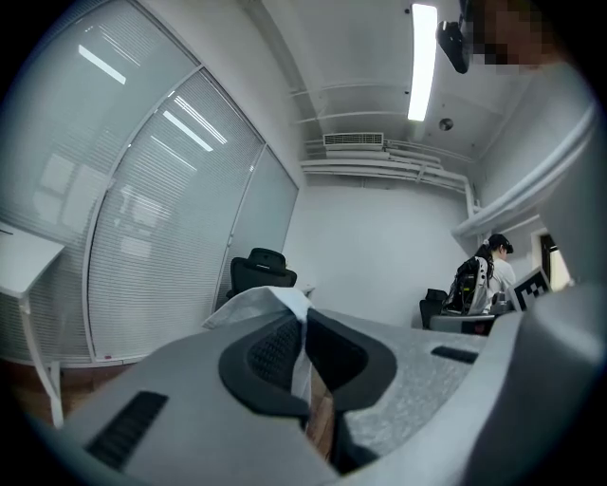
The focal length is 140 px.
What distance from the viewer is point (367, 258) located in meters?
2.168

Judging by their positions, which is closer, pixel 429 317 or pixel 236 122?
pixel 236 122

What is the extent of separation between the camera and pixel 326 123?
81.41 inches

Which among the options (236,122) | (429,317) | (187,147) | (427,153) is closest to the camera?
(187,147)

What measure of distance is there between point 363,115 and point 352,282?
2733 millimetres

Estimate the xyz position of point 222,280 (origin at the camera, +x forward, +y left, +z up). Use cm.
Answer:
(132.2, 83.9, -41.9)

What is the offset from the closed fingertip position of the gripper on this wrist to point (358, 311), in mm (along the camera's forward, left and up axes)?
(1897, -823, -1067)

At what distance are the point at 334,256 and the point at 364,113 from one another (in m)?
2.168

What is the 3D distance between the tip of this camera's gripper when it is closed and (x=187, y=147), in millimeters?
1352

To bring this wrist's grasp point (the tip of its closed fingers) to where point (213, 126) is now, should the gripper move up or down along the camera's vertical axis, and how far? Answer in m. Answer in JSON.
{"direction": "up", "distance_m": 1.039}

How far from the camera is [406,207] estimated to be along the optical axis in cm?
214.3

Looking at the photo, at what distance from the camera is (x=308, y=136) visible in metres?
2.534

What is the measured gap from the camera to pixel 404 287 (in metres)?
1.870

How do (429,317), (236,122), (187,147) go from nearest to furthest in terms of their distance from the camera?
(187,147), (236,122), (429,317)

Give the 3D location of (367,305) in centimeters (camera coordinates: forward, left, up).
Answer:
(198.9, -97.2, -101.0)

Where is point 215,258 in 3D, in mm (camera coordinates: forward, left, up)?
(1232, 843, -181)

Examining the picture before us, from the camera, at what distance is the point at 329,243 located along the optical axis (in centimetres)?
241.8

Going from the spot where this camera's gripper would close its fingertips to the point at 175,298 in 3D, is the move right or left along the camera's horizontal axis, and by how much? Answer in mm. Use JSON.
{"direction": "left", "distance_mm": 1043}

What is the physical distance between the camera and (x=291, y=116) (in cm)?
189.1

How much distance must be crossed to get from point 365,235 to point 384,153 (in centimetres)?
134.4

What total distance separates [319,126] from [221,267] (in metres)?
2.824

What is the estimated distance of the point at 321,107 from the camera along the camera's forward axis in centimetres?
177.4

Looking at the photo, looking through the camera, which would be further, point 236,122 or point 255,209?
point 255,209

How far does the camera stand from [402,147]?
6.084 feet

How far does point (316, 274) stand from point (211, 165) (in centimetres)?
206.0

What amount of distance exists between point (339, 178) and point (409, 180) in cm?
136.0

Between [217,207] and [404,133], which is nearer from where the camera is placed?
[217,207]
